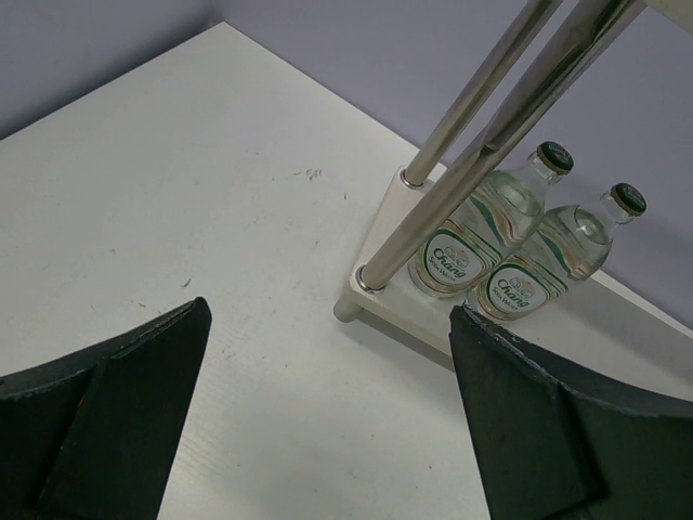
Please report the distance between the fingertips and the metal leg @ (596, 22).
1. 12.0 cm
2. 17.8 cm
2
